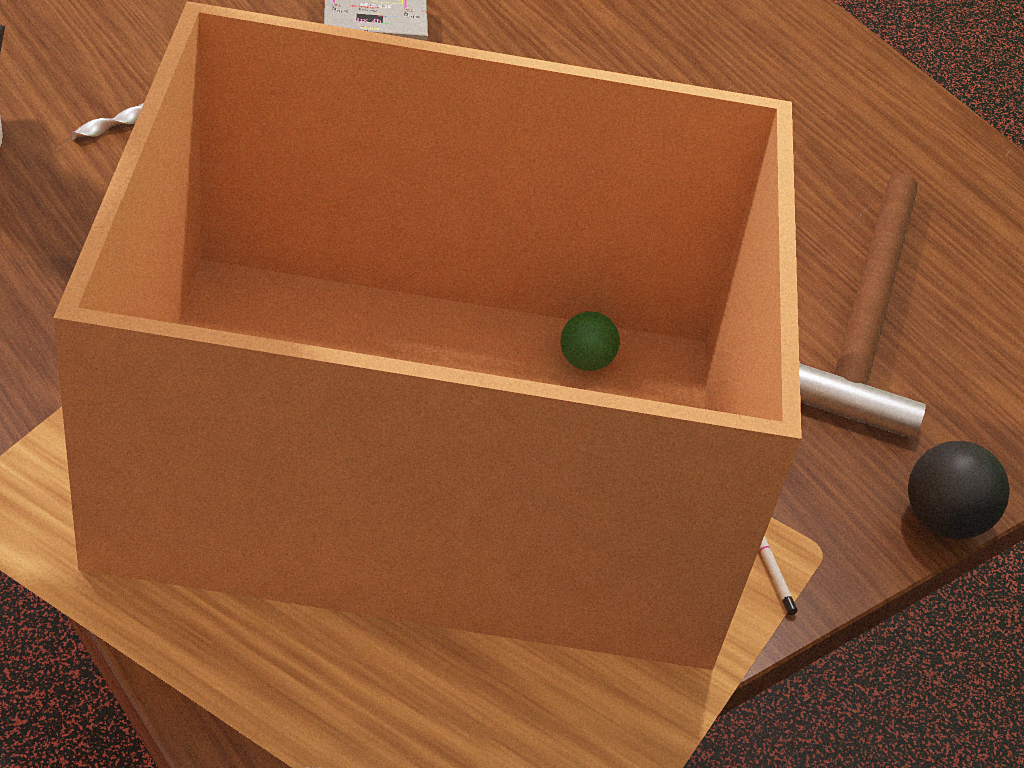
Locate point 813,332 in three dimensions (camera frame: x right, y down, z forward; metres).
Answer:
(0.230, -0.039, 1.270)

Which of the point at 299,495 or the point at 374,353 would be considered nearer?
the point at 299,495

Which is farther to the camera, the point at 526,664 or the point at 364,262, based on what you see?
the point at 364,262

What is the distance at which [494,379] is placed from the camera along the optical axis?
2.908 feet

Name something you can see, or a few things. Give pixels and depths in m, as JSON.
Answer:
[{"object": "hammer", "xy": [866, 330], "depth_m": 1.241}]

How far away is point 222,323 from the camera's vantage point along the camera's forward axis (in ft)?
3.909

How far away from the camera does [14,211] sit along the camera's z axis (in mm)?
1249

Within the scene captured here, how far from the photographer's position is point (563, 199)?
3.801 feet

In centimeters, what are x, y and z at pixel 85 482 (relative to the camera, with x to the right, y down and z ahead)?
(-24.9, 5.7, 97.2)

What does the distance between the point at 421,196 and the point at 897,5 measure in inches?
78.68

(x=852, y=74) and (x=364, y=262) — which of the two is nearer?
(x=364, y=262)

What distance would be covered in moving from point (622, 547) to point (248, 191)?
0.404m

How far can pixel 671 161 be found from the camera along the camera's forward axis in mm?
1126

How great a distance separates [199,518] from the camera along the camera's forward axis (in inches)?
38.80

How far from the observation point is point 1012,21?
9.702ft

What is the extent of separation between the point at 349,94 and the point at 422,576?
0.332 metres

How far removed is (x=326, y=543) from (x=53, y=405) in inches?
9.93

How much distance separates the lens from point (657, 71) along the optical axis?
4.847 ft
